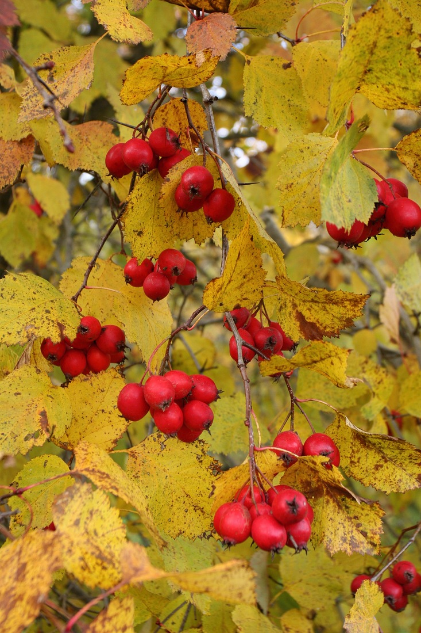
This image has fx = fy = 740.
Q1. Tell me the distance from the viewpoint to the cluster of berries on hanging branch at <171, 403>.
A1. 13.2 inches from the camera.

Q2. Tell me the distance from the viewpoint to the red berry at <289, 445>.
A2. 13.2 inches from the camera.

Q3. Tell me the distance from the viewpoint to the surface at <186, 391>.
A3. 13.4 inches from the camera.

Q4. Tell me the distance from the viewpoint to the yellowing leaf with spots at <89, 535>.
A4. 11.2 inches from the camera.

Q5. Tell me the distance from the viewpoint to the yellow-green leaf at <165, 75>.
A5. 13.6 inches from the camera.

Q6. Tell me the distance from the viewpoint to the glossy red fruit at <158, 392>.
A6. 12.8 inches from the camera.

